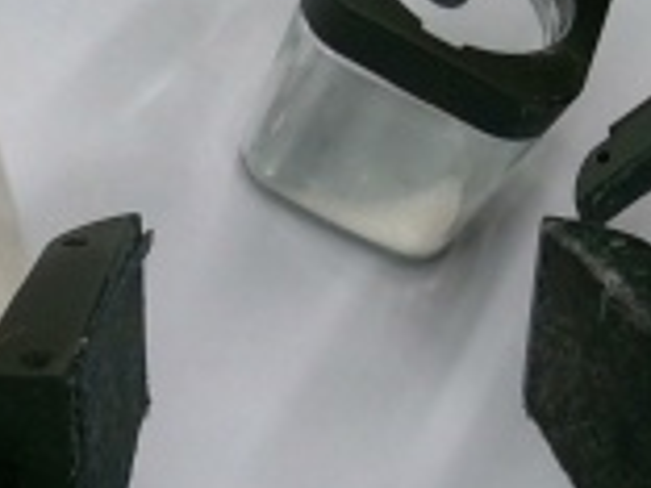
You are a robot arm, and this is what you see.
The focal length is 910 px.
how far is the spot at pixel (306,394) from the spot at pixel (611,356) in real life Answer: 17.1 cm
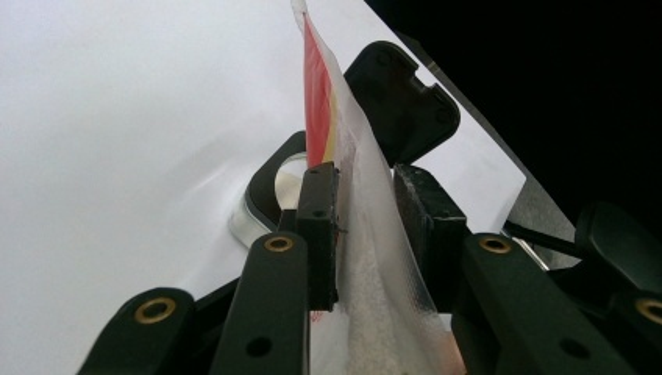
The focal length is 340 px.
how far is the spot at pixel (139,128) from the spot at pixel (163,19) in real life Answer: 11.6 cm
